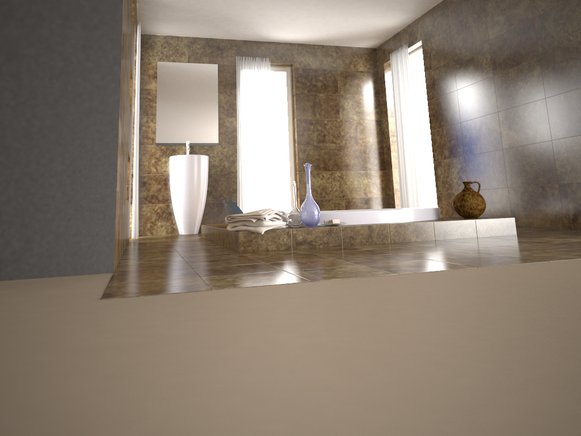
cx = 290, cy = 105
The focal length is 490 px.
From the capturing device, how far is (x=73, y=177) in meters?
2.18

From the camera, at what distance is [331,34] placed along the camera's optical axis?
657cm

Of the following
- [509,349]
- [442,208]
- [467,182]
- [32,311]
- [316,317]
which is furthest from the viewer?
[442,208]

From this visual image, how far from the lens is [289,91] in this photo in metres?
6.78

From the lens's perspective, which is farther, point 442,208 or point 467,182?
point 442,208

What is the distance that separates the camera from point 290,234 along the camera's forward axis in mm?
3029

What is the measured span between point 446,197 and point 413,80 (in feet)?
6.43

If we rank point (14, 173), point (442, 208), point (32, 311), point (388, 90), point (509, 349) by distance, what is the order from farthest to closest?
point (388, 90) → point (442, 208) → point (14, 173) → point (32, 311) → point (509, 349)

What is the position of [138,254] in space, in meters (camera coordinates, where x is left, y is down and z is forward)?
(0.96, 0.95, 3.12)

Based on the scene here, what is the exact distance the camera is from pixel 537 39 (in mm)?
4224

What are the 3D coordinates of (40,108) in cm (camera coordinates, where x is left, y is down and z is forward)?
(112, 1, 221)

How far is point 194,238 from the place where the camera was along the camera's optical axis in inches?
185

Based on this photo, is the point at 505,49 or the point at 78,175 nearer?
the point at 78,175

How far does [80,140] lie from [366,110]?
5124mm

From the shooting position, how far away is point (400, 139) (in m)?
6.35

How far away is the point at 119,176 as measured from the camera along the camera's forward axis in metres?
2.44

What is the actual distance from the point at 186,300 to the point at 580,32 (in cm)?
367

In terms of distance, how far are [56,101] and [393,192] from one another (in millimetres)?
5140

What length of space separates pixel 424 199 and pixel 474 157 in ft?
5.50

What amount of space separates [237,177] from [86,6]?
4088mm

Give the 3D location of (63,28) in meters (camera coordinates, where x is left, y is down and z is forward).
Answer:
(1.07, -0.36, 2.31)

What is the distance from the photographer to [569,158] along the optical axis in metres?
3.87
